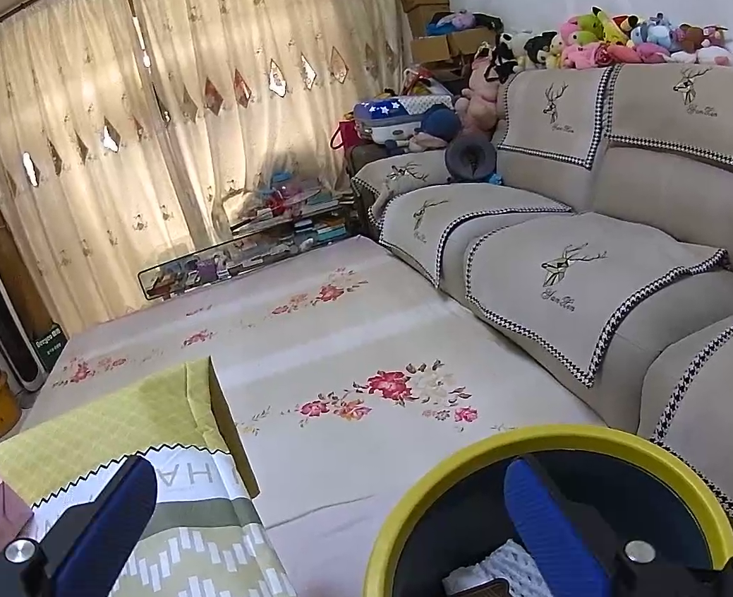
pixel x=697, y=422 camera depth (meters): 0.5
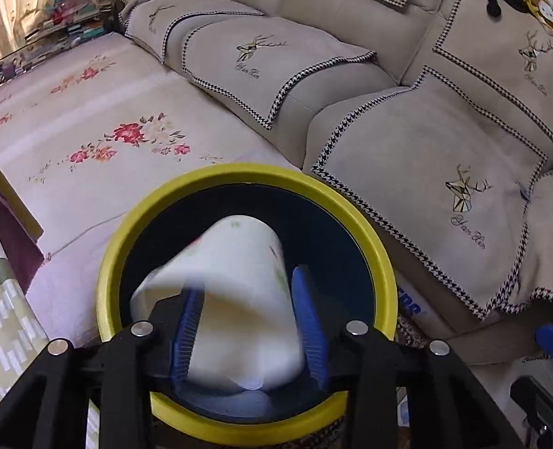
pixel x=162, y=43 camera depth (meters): 1.1
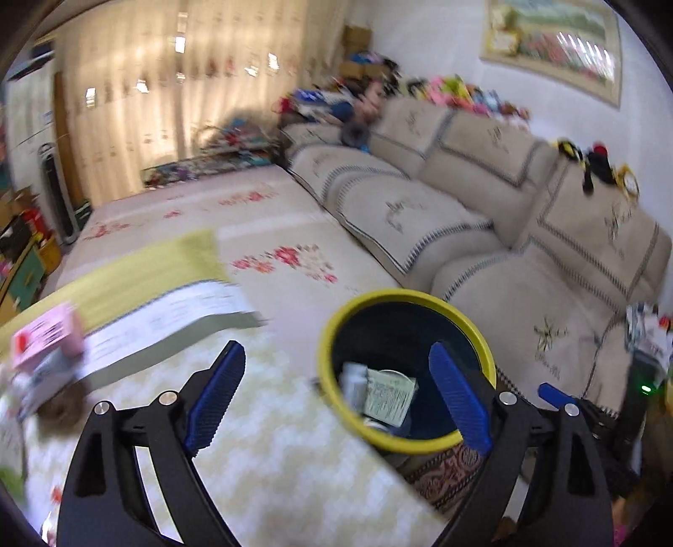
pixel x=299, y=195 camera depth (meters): 1.7
